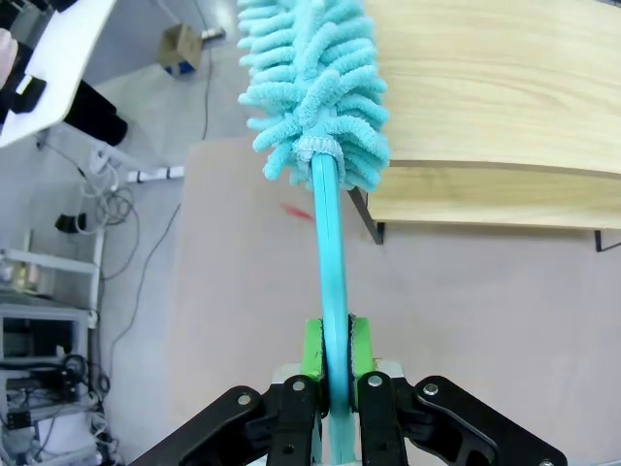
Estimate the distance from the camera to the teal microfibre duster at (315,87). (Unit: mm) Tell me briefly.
I'd say 125 mm.

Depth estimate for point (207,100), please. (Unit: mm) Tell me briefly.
Estimated at 1887 mm.

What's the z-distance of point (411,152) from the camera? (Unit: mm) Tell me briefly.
236 mm or so.

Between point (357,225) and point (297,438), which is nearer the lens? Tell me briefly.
Point (297,438) is closer.

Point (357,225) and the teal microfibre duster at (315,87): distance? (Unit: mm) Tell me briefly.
My estimate is 471 mm.

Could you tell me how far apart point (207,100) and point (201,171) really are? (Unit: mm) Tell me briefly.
Around 1423 mm, point to point.

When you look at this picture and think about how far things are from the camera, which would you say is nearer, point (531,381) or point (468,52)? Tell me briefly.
I'd say point (468,52).

